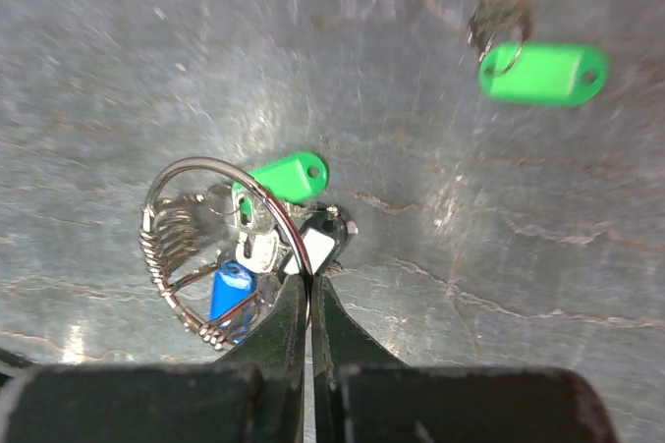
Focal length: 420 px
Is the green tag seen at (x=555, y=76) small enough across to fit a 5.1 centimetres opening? yep
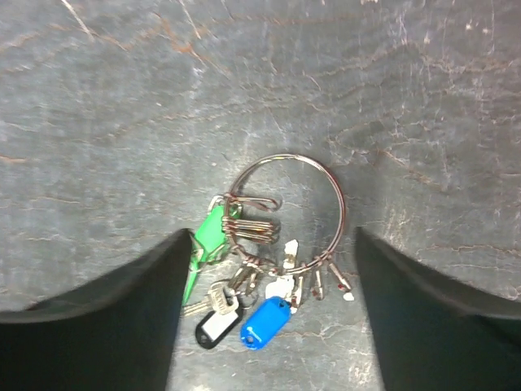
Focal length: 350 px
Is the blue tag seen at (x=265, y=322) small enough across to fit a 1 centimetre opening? nope
